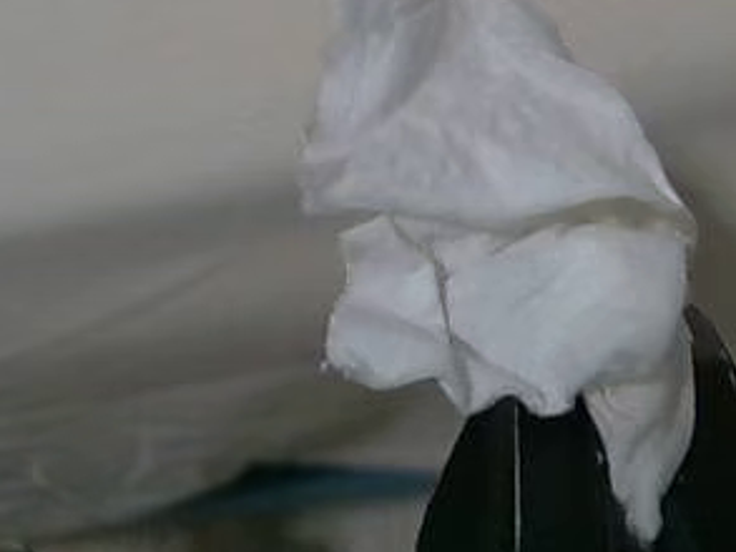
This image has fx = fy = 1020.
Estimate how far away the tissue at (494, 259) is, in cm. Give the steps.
Physical size ≈ 2.9 cm
Opposite edges: (429, 377), (595, 77)
Size in pixels = sqrt((595 - 429)^2 + (377 - 77)^2) = 343 px
Depth = focal length * physical size / size in pixels = 1020 * 2.9 / 343 = 8.6 cm
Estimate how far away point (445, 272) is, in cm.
8.4
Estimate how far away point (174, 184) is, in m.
0.224
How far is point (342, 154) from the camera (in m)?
0.087
